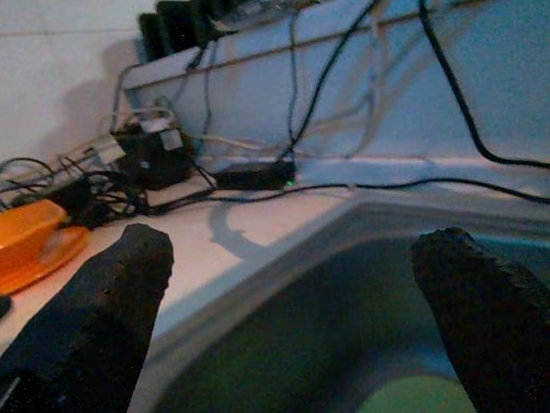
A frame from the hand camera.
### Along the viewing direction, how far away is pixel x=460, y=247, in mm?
86 mm.

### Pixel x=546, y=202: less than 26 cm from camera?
No.

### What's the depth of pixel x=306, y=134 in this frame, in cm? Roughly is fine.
52 cm.

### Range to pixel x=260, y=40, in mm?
516 mm.

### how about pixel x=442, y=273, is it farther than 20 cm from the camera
No.

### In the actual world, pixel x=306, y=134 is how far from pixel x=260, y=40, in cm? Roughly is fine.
14 cm.

